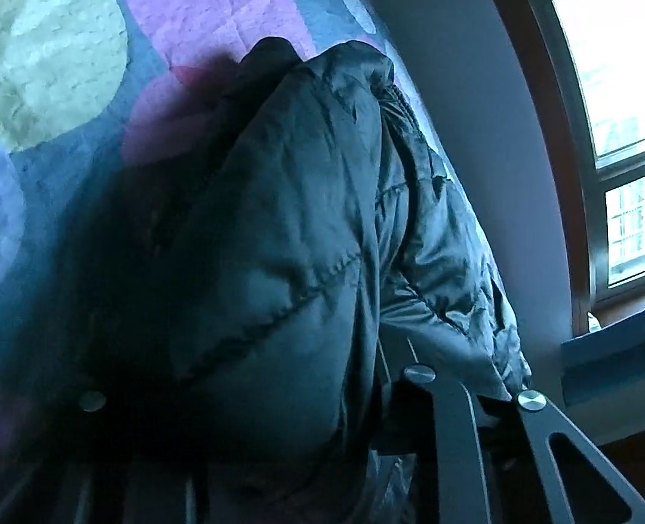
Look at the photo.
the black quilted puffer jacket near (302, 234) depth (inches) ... 3.6
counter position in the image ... Not in frame.
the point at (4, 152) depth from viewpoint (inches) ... 2.3
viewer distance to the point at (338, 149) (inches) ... 4.2
